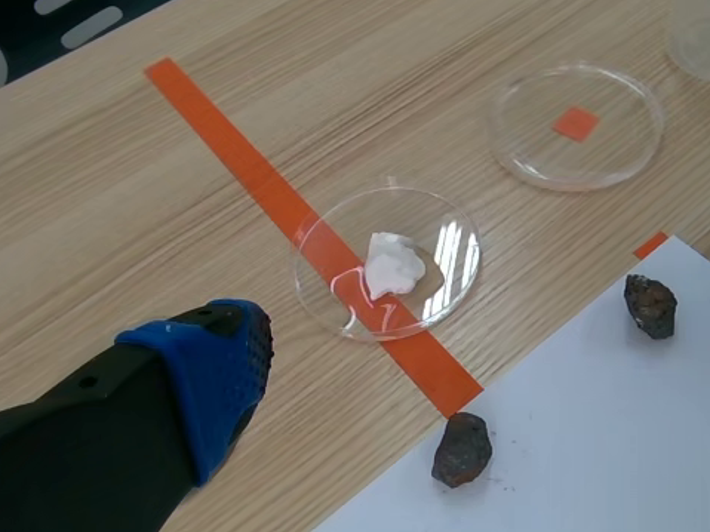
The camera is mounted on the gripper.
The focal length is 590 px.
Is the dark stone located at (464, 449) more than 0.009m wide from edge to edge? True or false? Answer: true
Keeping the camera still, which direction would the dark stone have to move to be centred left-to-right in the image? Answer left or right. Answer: left
